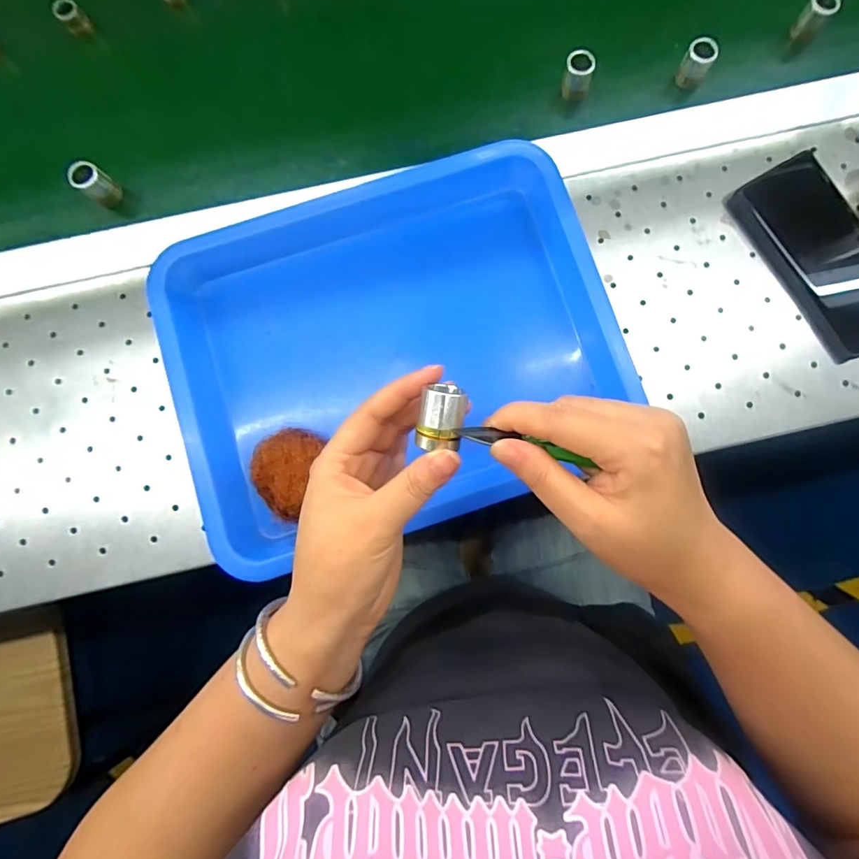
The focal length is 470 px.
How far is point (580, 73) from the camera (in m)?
0.393
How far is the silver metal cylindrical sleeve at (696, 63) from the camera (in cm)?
40.2
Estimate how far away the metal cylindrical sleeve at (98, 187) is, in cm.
38.4
